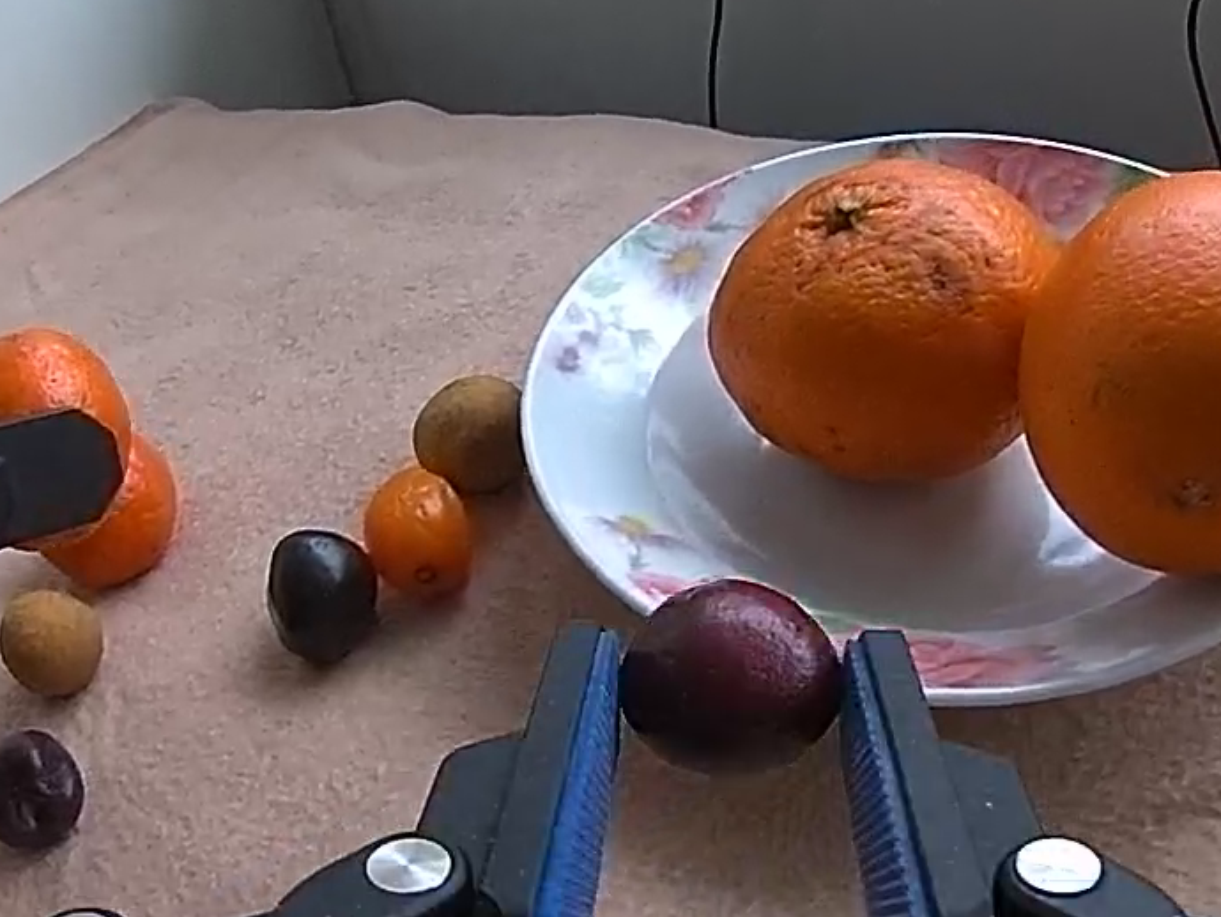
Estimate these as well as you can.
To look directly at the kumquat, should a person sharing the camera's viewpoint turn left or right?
left

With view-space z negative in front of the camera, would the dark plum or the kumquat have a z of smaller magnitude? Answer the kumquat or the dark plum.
the dark plum

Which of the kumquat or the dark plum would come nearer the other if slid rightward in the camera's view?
the kumquat

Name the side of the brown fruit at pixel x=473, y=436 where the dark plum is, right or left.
right

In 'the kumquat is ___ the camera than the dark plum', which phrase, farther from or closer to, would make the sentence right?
farther from

